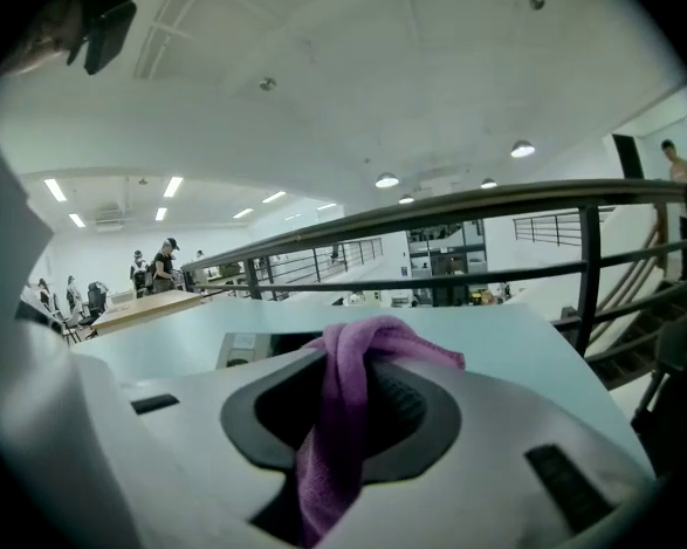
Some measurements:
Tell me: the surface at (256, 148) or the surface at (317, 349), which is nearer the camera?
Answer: The surface at (317, 349)
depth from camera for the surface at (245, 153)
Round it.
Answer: Approximately 2.1 m
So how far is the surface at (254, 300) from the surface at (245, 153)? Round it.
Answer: Approximately 2.6 m
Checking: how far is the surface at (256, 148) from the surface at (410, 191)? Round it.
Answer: Approximately 4.9 m
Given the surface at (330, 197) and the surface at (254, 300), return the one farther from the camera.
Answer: The surface at (330, 197)
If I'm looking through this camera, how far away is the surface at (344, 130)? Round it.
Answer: Approximately 2.9 m
